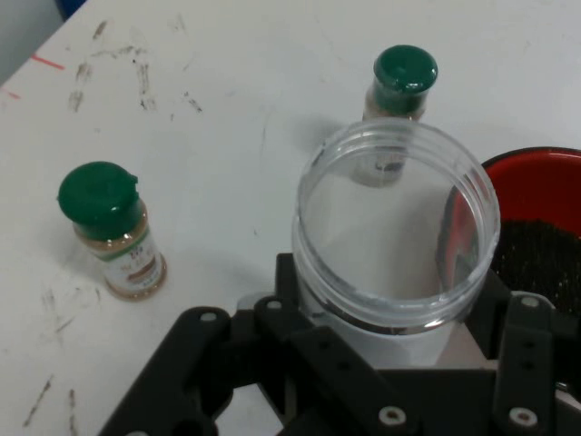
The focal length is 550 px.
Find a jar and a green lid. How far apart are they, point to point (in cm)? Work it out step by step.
Jar: at (105, 209), depth ≈ 27.0 cm
Green lid: at (97, 193), depth ≈ 27.2 cm
Difference in the image plane ≈ 0.9 cm
Depth difference = 27.2 - 27.0 = 0.2 cm
Total distance = √(difference in the image plane² + depth difference²) = √(0.9² + 0.2²) = 0.9 cm
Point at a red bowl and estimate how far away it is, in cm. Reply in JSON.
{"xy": [536, 181], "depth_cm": 35.3}
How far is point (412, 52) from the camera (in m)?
0.32
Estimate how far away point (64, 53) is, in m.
0.47
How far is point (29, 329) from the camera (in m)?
0.34
